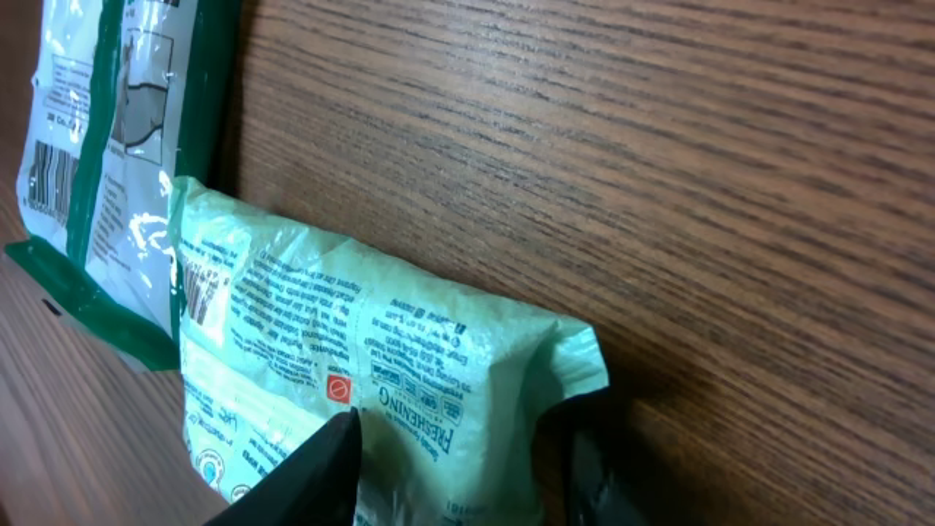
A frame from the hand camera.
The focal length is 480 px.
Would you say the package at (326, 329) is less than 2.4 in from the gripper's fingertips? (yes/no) Yes.
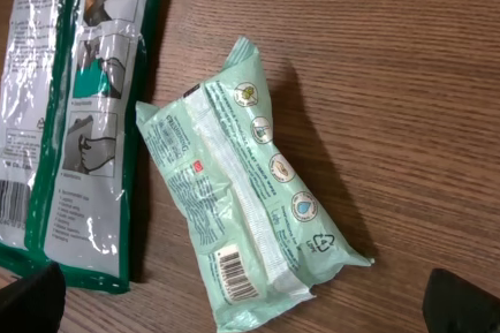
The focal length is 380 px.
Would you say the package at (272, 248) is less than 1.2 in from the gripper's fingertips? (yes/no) No.
